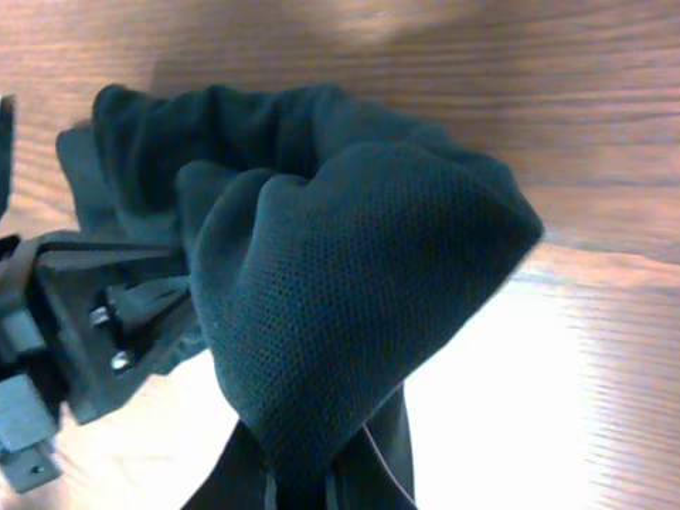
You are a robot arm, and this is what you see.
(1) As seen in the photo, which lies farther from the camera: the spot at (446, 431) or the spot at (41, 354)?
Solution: the spot at (446, 431)
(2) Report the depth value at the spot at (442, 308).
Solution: 0.090 m
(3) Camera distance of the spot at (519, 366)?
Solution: 0.246 m
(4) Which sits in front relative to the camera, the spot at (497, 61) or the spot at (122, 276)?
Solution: the spot at (122, 276)
